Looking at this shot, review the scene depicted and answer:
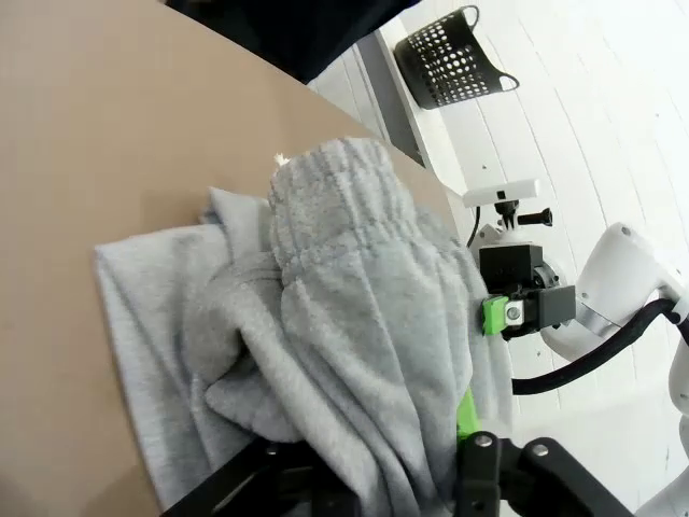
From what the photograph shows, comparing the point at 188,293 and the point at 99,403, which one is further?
the point at 188,293

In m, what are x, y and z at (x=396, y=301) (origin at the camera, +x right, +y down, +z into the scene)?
(0.014, 0.010, 0.102)

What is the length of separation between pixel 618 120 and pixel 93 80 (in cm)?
198.2

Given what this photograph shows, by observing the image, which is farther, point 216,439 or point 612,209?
point 612,209

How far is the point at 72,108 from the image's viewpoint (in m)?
0.115

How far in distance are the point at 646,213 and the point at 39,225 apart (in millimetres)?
1999

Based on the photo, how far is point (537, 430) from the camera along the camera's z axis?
5.303 ft

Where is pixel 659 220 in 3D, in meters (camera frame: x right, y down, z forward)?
(1.469, -0.204, 1.380)

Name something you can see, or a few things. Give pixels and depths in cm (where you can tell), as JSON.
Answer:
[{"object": "black mesh basket", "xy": [447, 59]}, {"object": "pants", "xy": [355, 323], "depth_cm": 10.0}]

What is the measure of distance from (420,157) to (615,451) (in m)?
1.770

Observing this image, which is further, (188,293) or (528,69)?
(528,69)

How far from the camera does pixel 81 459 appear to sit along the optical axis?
89mm

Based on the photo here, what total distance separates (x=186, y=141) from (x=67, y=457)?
0.143 meters

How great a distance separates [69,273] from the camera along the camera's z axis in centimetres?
10.5

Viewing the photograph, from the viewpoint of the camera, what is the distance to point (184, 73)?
0.575 ft

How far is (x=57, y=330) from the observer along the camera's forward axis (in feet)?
0.316

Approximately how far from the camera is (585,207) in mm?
1509

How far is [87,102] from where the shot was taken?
12.1cm
